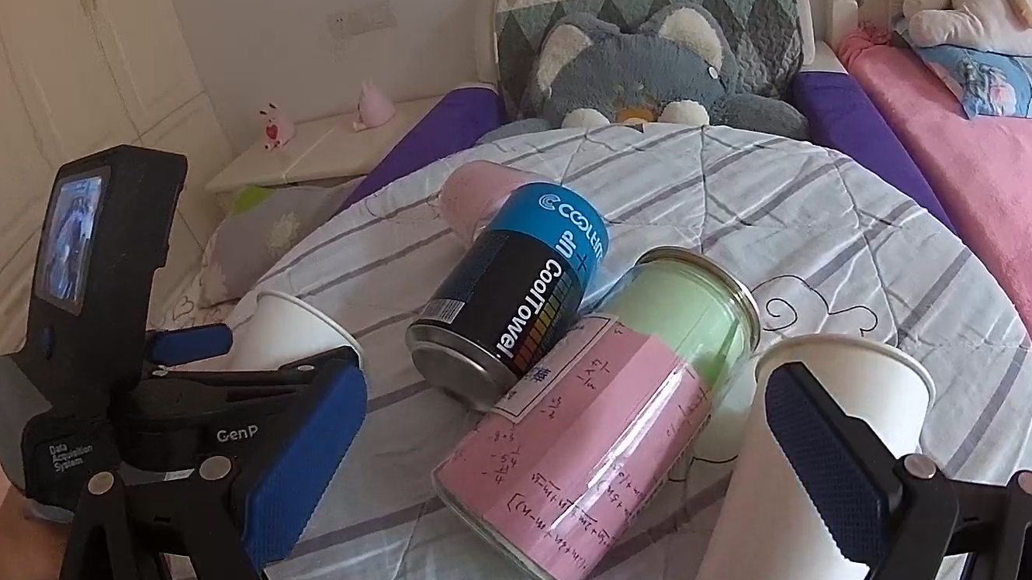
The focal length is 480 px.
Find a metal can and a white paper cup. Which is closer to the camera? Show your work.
Metal can: pixel (509, 299), depth ≈ 20.5 cm
White paper cup: pixel (772, 558), depth ≈ 10.0 cm
Comparison: 10.0 < 20.5
Closer: white paper cup
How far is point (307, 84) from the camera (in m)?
1.420
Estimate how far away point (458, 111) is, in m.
0.945
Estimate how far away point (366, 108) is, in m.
1.254
